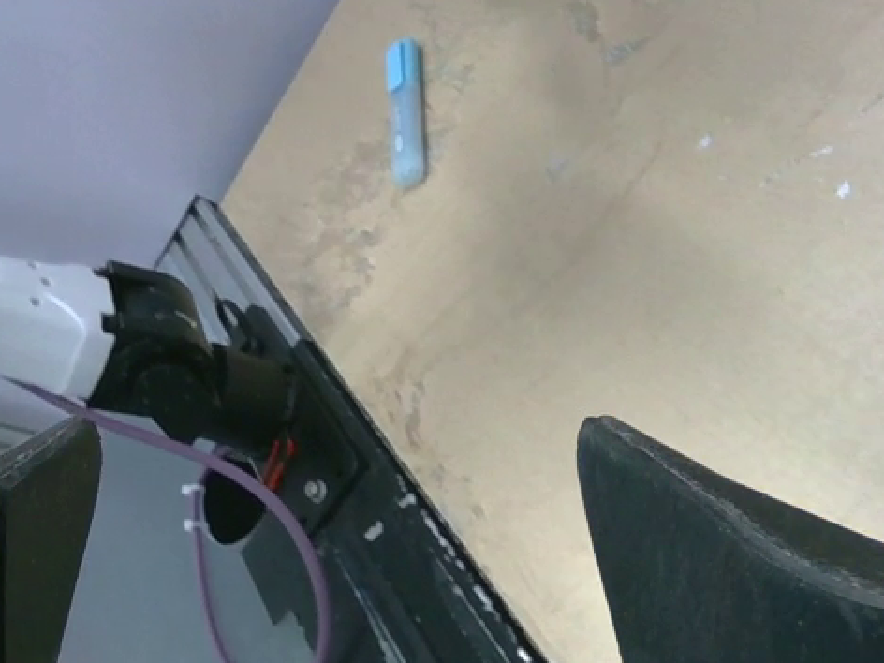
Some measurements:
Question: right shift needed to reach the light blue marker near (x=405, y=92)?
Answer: yes

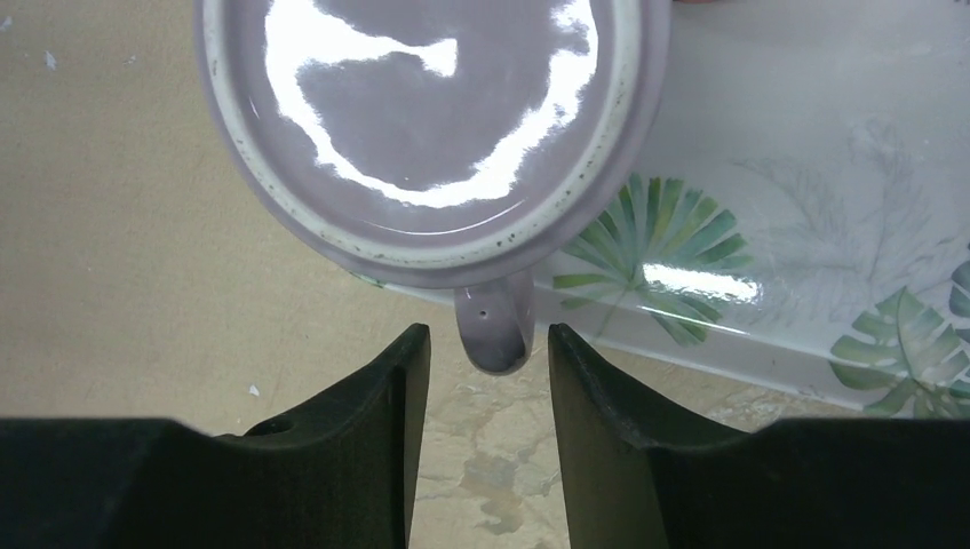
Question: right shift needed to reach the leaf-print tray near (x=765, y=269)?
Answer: yes

